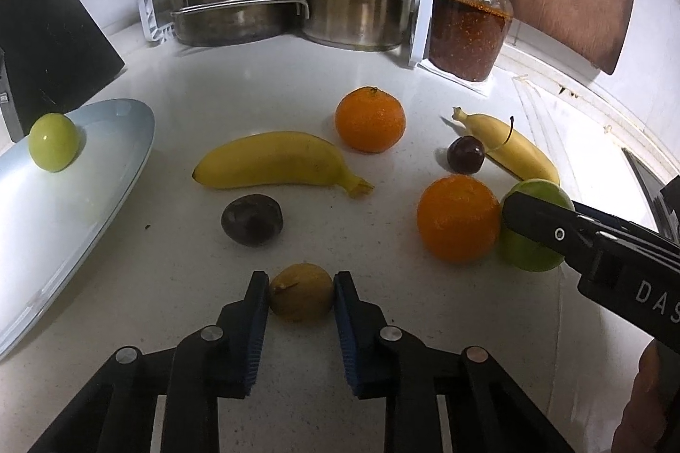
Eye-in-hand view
Hey, quick question: would the dark plum at (251, 219) be too wide for the gripper if the fingers open to 1.4 cm? Answer: yes
Judging by the image, which way, down or up, should the small tan fruit at (300, 292) go to reach the dark plum at (251, 219)? Answer: up
